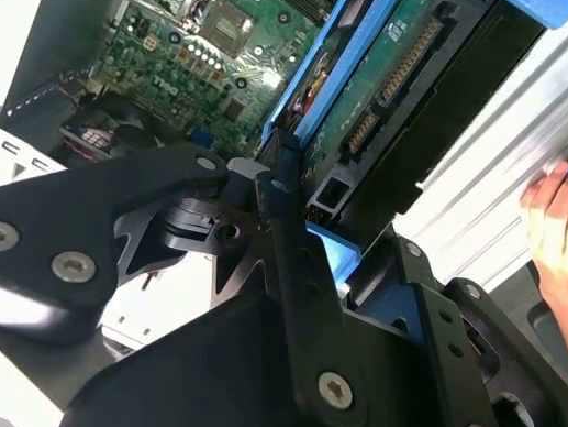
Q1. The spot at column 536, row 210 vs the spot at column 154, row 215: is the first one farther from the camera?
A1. yes

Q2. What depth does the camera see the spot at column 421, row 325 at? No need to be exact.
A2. about 9 centimetres

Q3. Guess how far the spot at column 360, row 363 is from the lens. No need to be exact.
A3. about 8 centimetres

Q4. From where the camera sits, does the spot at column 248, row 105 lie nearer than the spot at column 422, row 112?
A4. no

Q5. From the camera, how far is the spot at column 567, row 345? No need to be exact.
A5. about 60 centimetres

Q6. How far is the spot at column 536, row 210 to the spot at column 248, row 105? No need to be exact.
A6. about 33 centimetres

